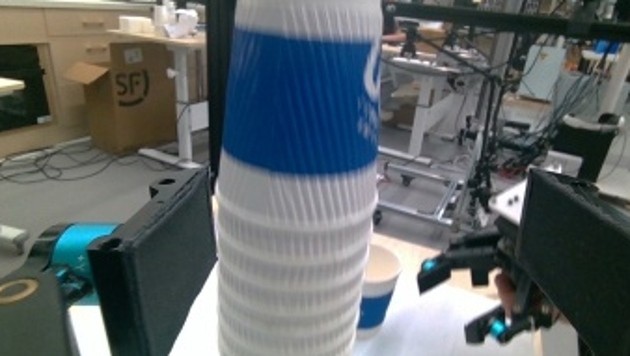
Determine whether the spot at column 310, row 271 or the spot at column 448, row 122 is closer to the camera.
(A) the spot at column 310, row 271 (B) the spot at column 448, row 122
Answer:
(A) the spot at column 310, row 271
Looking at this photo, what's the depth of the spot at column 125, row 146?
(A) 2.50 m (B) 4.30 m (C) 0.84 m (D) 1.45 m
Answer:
(A) 2.50 m
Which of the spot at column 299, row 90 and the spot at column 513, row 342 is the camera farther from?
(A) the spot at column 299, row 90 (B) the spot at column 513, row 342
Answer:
(B) the spot at column 513, row 342
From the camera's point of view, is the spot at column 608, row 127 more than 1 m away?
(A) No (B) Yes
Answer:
(B) Yes
